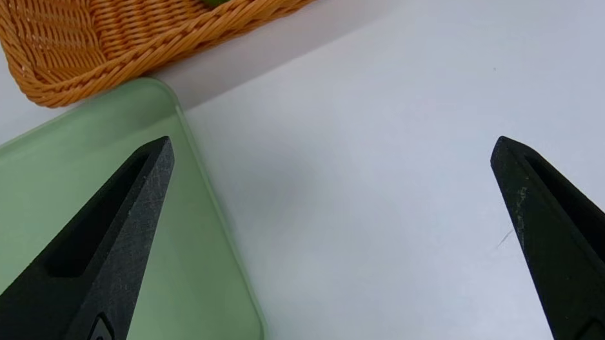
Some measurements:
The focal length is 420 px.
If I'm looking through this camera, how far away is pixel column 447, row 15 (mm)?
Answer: About 349 millimeters
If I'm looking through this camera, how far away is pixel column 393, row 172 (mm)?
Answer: About 339 millimeters
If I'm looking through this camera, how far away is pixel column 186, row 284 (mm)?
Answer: About 351 millimeters
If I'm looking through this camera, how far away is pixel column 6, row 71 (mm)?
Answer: About 405 millimeters
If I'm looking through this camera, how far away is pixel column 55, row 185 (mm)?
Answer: About 378 millimeters
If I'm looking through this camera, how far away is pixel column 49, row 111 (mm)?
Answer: About 392 millimeters
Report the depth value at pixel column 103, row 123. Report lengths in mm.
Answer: About 378 millimeters
